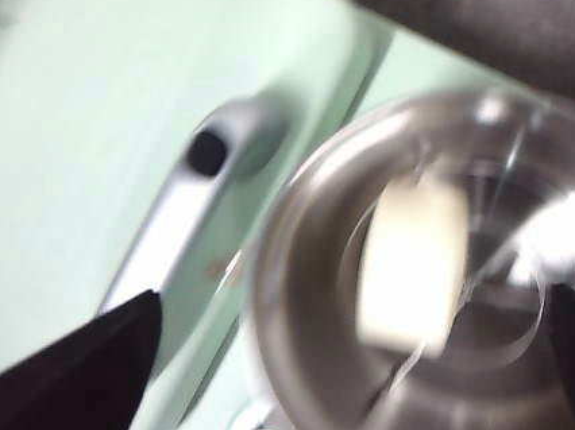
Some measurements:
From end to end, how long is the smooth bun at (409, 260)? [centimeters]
I make the smooth bun at (409, 260) about 7.2 cm.
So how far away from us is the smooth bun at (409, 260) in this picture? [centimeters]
About 21.1 cm.
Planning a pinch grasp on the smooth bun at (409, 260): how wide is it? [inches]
Somewhere near 1.5 in.
